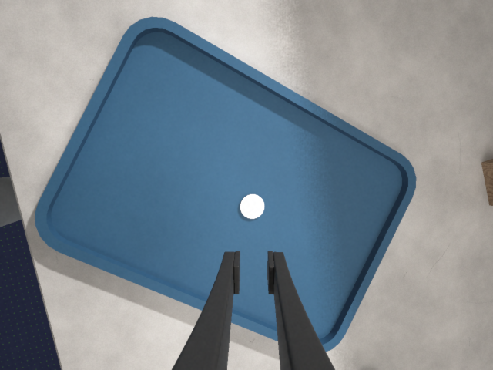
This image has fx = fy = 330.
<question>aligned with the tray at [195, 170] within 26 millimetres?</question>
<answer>no</answer>
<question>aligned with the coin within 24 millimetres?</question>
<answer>yes</answer>
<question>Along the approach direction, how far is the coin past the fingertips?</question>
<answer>about 114 millimetres</answer>
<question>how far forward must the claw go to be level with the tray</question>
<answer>about 113 millimetres</answer>
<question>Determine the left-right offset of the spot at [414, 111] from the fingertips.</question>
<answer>right by 141 millimetres</answer>
